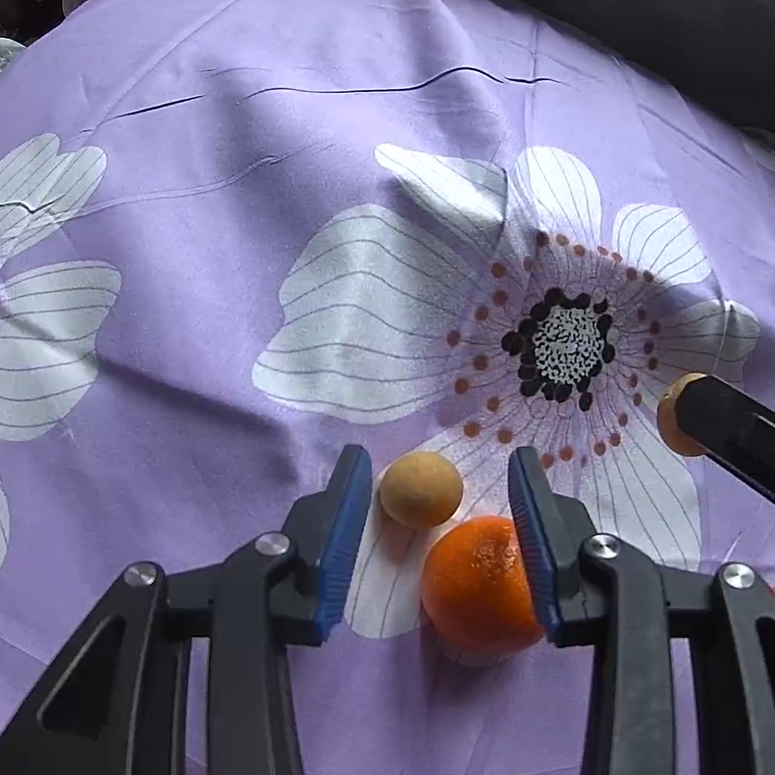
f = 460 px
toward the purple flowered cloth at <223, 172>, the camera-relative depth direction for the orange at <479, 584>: farther
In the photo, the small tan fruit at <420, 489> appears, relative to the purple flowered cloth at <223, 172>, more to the right.
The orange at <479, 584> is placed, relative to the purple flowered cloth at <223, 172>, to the right in this shot.
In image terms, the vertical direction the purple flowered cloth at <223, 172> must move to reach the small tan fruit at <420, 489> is down.
